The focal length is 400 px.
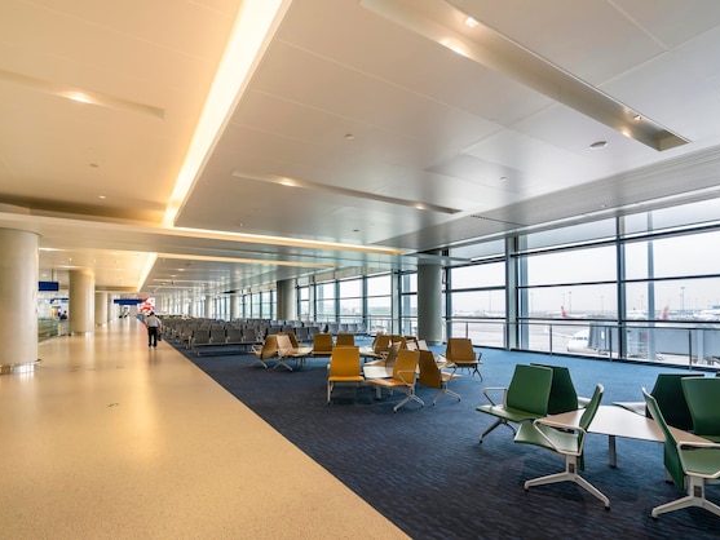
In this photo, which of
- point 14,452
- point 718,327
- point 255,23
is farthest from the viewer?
point 718,327

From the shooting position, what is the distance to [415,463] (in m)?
4.04

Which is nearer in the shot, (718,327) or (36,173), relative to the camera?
(36,173)

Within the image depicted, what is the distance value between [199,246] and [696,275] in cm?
1333

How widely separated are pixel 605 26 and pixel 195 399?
710cm

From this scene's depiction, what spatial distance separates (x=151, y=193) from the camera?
8472 millimetres

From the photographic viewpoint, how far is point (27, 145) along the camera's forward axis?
5.78 metres

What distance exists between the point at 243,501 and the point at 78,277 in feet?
75.3

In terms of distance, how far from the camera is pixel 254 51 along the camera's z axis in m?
3.68

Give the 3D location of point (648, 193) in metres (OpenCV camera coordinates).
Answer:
(5.25, -1.40, 7.32)

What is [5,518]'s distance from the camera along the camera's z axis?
9.55 feet

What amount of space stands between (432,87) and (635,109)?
7.52ft

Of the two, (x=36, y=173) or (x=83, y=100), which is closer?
(x=83, y=100)

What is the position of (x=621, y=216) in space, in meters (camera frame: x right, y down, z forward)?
(6.44, -1.33, 9.91)

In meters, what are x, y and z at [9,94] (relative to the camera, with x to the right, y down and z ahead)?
(-3.86, -1.93, 4.35)

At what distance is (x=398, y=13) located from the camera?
9.76 feet

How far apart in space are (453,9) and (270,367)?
9353mm

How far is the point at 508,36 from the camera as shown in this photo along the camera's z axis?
3.16 metres

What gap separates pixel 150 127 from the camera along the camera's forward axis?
5319 millimetres

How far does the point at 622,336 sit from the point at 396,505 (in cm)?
1080

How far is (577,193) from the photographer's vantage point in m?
7.37

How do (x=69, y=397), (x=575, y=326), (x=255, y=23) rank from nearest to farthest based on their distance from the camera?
(x=255, y=23)
(x=69, y=397)
(x=575, y=326)

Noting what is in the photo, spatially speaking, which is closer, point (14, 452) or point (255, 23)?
point (255, 23)
